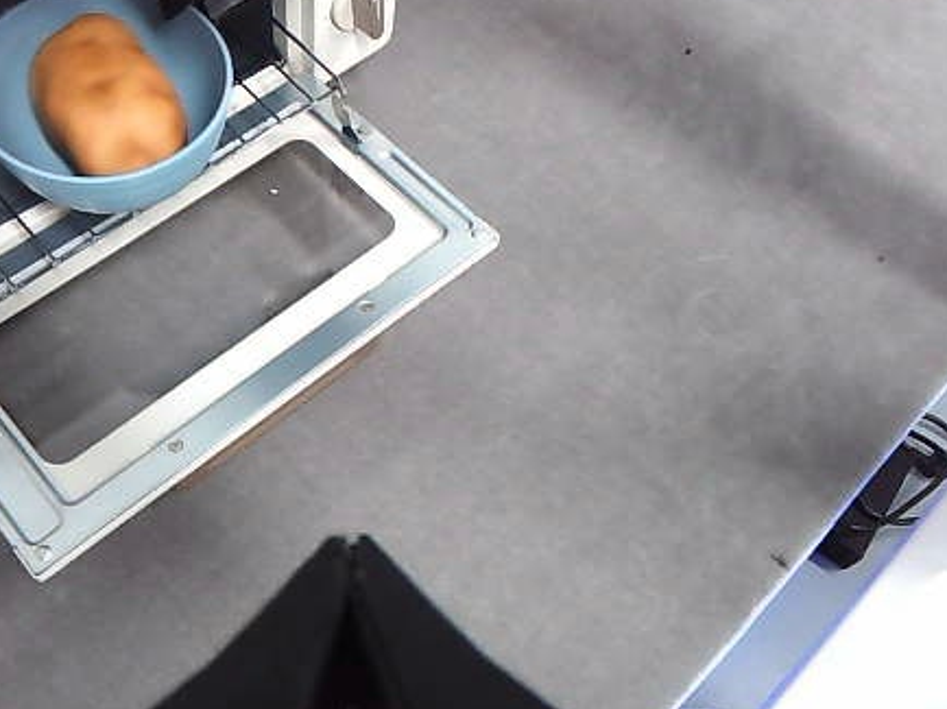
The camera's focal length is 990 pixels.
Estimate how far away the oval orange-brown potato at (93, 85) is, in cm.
48.3
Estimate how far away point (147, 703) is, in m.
0.460
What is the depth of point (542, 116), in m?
0.632
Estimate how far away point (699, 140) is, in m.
0.626
